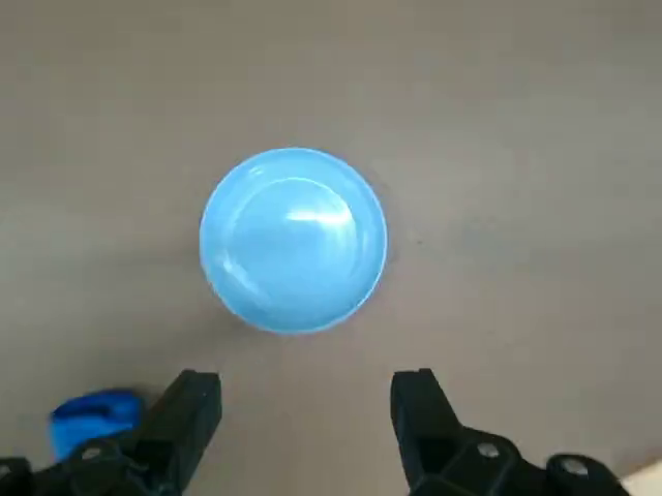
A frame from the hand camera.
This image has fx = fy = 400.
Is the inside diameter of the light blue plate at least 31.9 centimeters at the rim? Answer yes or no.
no
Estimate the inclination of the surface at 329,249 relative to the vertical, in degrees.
89
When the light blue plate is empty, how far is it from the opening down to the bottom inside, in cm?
1.6
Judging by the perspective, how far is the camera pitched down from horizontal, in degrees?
85
